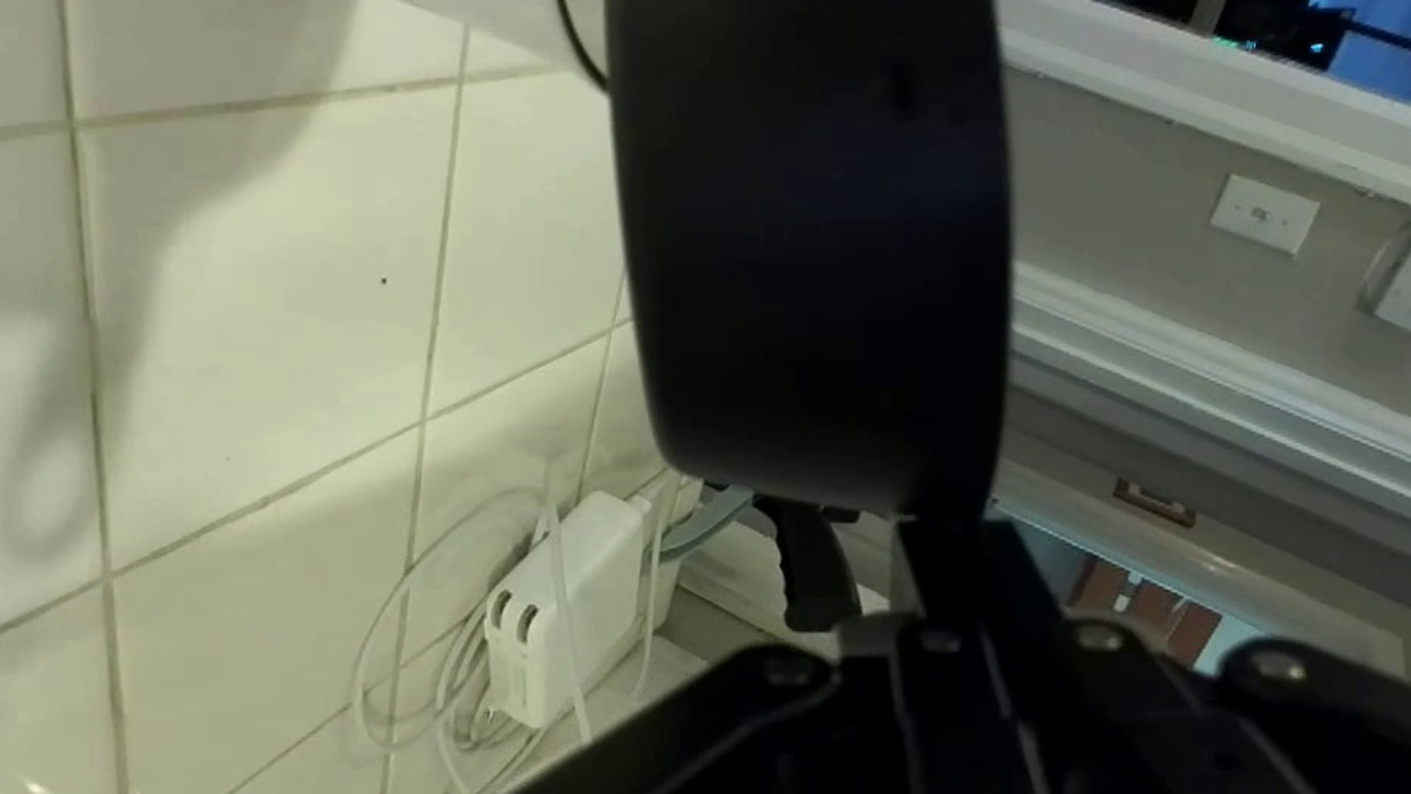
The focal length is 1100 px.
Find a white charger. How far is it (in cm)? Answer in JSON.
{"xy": [603, 528], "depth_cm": 49.9}
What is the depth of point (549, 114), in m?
0.36
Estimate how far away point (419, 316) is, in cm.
34.8
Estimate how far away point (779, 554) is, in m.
0.68
